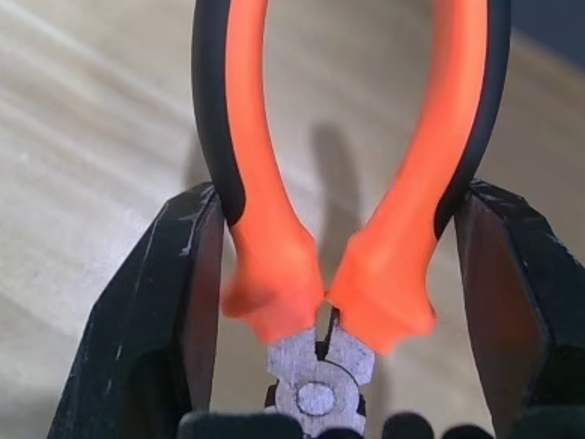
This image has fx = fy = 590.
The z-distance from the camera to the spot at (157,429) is 3.2 inches.
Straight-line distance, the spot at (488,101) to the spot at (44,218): 5.6 inches.
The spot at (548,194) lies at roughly 8.5 inches from the camera.
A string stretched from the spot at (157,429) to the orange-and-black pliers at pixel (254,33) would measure 2.6 inches.
